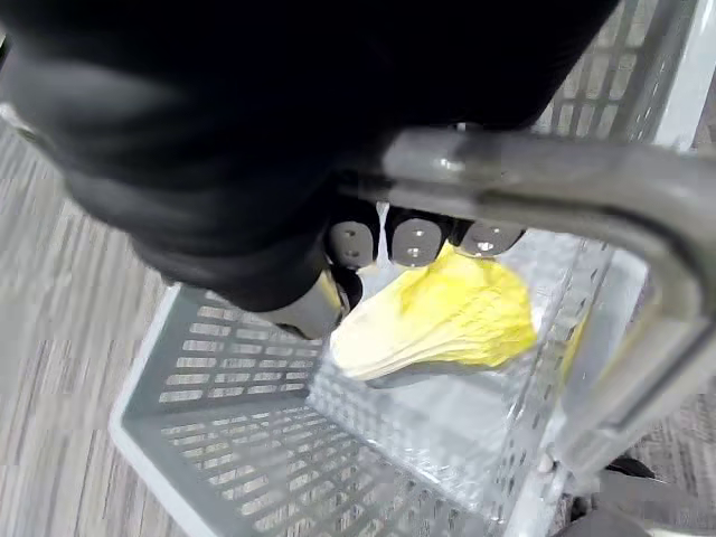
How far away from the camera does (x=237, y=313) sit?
30.7cm

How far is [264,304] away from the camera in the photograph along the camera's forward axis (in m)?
0.08

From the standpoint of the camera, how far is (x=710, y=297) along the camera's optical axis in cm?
4.7

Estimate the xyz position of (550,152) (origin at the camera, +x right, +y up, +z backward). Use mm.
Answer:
(30, 19, -50)

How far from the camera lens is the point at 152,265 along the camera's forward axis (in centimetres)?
7.2

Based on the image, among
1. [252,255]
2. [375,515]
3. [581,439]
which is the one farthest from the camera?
[375,515]

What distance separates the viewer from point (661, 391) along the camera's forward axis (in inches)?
2.50

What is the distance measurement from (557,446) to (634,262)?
0.236 feet

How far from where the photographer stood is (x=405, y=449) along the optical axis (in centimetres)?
31.1

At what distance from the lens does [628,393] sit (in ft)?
0.23

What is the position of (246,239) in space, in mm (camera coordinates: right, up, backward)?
(-19, 8, -62)

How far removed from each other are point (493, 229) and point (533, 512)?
109 mm

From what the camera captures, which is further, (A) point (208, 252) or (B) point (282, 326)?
(B) point (282, 326)

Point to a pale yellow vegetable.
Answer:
[448,319]

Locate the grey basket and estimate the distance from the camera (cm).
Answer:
(225,382), 31.0 cm

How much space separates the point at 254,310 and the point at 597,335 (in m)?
0.12

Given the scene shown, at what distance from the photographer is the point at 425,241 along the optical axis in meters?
0.10

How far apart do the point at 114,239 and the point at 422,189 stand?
1327mm

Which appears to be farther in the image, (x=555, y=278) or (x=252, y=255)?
(x=555, y=278)
